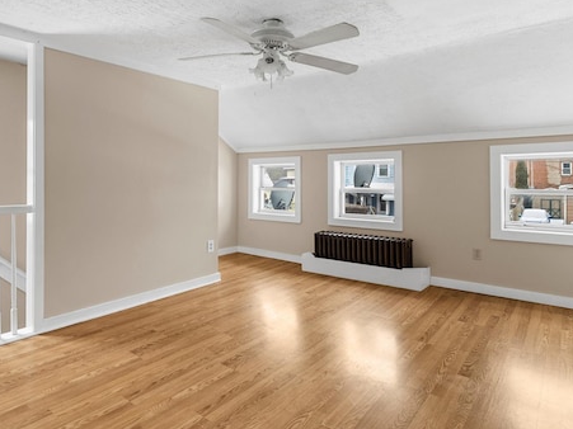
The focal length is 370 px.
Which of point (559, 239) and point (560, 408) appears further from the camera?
point (559, 239)

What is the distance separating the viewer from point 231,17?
8.17 feet

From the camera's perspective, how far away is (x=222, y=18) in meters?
2.51

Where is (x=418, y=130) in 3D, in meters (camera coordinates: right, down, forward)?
(1.60, -1.04, 4.64)

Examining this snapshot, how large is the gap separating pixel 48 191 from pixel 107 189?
0.51m

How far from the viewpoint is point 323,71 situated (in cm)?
391

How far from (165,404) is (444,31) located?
126 inches

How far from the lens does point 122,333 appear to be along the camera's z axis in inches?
118

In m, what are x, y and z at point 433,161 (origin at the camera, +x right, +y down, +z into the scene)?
(1.80, -0.66, 4.72)

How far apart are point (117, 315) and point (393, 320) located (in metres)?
2.53

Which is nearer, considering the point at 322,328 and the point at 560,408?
the point at 560,408

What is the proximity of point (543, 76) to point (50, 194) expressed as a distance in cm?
440

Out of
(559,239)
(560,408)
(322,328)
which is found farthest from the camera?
(559,239)

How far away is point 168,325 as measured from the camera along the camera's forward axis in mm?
3183

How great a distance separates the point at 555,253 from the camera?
4096mm

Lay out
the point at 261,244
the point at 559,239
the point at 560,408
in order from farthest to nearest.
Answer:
the point at 261,244 → the point at 559,239 → the point at 560,408

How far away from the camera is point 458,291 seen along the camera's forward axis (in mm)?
4540

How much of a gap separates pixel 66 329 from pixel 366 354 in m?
2.44

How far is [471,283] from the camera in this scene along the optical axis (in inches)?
178

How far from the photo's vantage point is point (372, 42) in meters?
3.07

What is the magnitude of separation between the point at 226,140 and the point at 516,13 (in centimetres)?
449

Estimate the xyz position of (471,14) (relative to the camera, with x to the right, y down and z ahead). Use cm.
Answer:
(127, -139, 261)

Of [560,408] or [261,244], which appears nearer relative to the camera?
[560,408]
